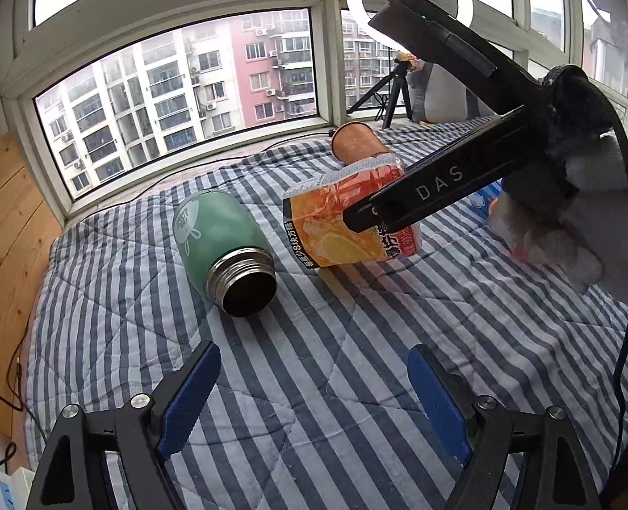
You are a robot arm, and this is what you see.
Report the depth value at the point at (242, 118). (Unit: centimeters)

56.5 centimeters or so.

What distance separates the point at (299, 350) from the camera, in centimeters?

The camera is 19.9 centimeters from the point at (299, 350).

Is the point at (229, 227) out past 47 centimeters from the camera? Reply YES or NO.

NO

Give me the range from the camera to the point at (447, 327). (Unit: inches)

It's about 7.9 inches away.

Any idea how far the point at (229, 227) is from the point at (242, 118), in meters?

The distance is about 0.470 meters.

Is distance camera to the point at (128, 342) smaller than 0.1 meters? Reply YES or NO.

NO

